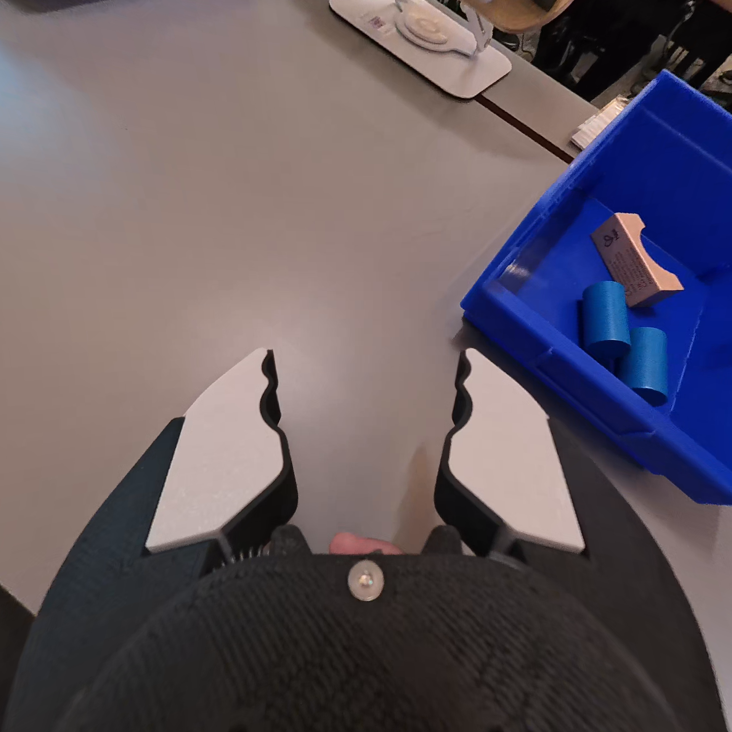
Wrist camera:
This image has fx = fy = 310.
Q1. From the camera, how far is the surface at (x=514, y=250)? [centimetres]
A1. 19.0cm

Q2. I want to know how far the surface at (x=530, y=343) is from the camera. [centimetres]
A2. 20.2cm

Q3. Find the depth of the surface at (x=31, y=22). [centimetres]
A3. 26.8cm

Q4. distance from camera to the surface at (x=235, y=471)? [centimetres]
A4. 7.2cm

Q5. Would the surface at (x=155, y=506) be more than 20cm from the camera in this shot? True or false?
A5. False

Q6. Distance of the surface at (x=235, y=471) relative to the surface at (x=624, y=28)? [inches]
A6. 73.7in

